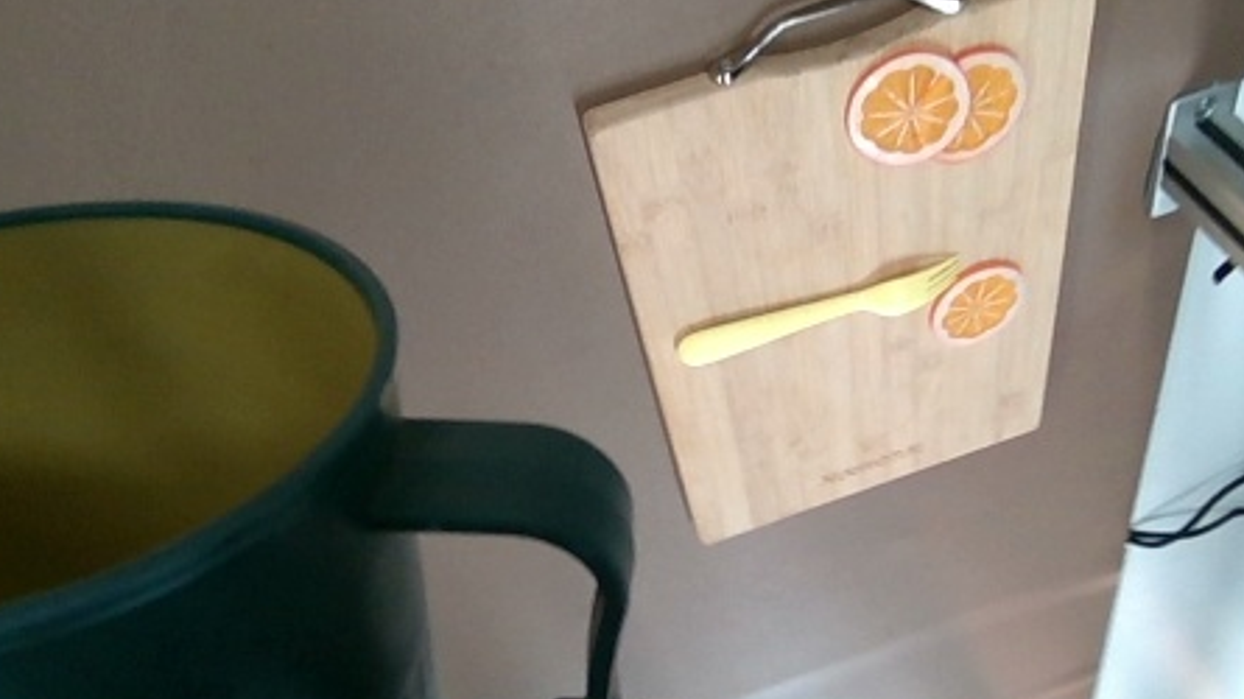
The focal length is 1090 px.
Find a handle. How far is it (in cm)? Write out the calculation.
Location: (714, 342)
Edges: (677, 353), (858, 305)
Size in the image = √((858 - 677)² + (353 - 305)²) = 187 px
Actual size ≈ 10.0 cm
Depth = focal length × actual size / size in the image = 1090 × 10.0 / 187 = 58.3 cm
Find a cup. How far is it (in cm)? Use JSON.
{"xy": [104, 473], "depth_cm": 16.5}
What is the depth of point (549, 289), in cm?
53.4
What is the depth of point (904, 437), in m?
0.686
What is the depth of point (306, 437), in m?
0.155
